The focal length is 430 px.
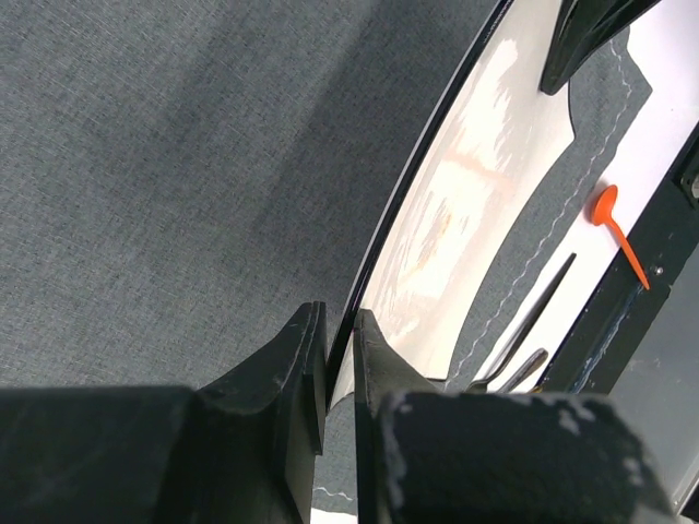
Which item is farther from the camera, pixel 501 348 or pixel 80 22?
pixel 501 348

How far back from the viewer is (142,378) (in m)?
0.267

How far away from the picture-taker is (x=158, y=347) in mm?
266

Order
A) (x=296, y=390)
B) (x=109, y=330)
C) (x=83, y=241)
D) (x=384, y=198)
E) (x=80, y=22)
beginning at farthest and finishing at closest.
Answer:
(x=384, y=198) > (x=109, y=330) > (x=83, y=241) > (x=80, y=22) > (x=296, y=390)

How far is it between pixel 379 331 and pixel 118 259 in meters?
0.190

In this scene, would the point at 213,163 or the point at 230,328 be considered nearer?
the point at 213,163

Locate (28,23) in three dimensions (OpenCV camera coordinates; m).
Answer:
(-0.148, -0.110, 0.193)

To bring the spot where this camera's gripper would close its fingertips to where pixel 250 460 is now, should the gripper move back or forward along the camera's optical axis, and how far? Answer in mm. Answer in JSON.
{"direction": "back", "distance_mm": 103}

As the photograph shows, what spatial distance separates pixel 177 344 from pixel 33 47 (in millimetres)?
173

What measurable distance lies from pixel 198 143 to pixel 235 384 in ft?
0.658

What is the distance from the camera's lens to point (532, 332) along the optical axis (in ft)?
1.404

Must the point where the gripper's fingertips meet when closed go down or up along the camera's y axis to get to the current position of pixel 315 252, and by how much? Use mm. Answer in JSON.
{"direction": "up", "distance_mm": 26}

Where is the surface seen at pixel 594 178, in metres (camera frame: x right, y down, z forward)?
(0.230, -0.084, 0.405)

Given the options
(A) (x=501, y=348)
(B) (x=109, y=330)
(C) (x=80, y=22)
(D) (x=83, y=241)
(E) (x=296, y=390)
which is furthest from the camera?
(A) (x=501, y=348)

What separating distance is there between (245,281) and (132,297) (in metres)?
0.067

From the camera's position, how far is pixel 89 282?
238 mm

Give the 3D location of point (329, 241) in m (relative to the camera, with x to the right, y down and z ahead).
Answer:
(-0.017, -0.017, 0.300)

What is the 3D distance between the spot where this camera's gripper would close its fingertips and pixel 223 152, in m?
0.150

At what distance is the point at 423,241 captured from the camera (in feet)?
0.617

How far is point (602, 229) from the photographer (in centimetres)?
43.5

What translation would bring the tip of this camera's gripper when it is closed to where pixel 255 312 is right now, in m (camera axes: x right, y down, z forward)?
(-0.062, 0.015, 0.140)

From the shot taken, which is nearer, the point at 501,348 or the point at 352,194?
the point at 352,194

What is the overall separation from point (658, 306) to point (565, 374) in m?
0.163

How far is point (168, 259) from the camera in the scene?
0.834 feet

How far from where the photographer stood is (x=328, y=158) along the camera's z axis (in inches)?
11.12

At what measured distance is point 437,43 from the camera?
0.295 metres

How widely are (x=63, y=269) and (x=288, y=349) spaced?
195 mm
